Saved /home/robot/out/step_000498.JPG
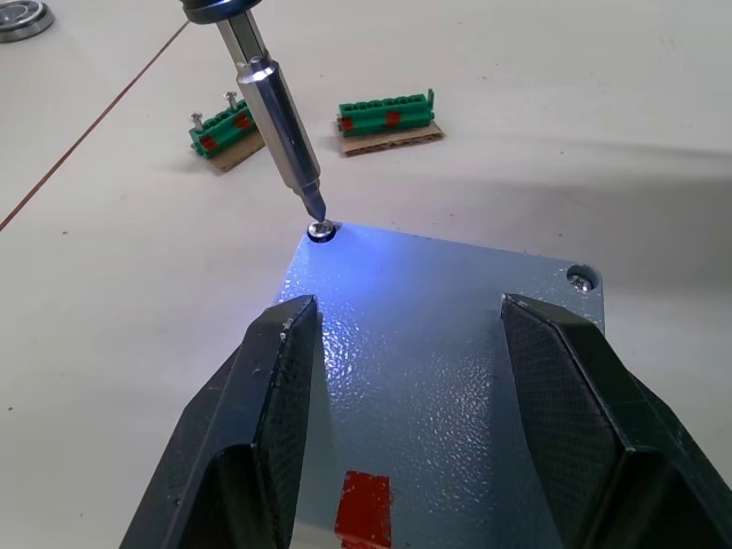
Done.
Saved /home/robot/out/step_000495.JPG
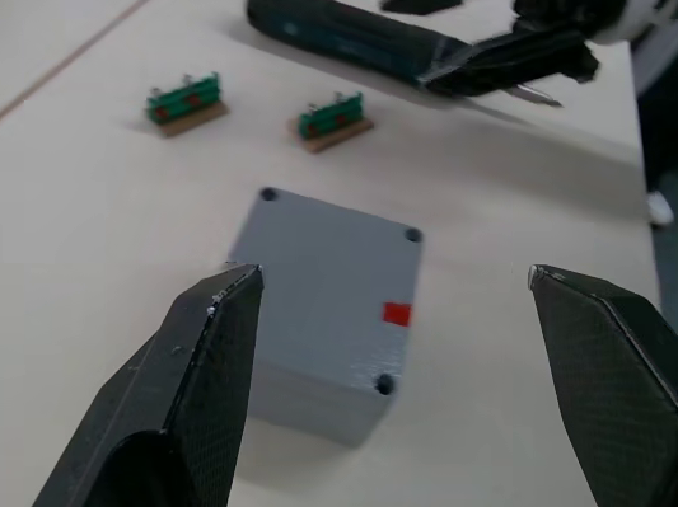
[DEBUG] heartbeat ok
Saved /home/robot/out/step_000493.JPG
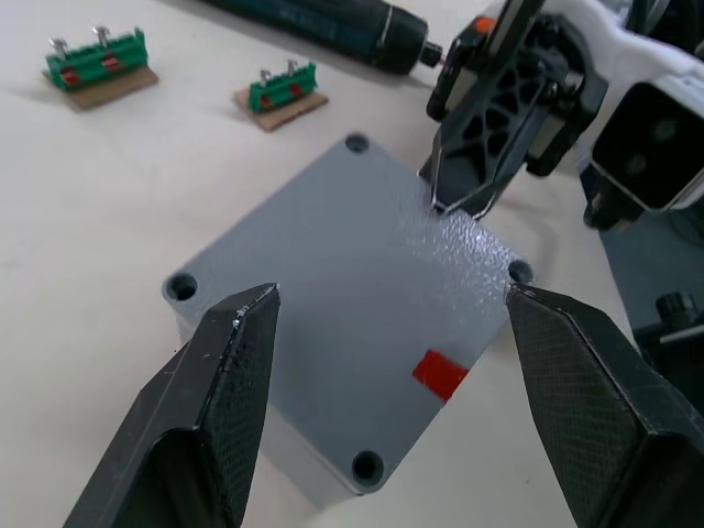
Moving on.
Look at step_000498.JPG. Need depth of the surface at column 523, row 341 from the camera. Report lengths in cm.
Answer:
8.7 centimeters.
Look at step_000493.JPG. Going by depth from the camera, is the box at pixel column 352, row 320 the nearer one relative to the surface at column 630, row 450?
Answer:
No.
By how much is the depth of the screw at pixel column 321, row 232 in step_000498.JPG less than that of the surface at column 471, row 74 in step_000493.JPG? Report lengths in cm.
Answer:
5.6 centimeters.
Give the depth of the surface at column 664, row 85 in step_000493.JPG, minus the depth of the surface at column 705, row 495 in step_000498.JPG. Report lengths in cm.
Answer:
10.4 centimeters.
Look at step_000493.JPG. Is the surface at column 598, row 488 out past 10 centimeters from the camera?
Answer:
No.
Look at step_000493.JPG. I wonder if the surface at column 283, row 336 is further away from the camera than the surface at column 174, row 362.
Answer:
Yes.
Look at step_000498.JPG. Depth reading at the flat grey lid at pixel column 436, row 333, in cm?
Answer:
9.9 centimeters.
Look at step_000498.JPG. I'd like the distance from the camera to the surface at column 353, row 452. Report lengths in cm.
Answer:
8.8 centimeters.
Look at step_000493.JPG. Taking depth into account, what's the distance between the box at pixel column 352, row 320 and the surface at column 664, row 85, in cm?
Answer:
14.6 centimeters.
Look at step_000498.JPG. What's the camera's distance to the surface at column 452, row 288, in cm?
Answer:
11.1 centimeters.
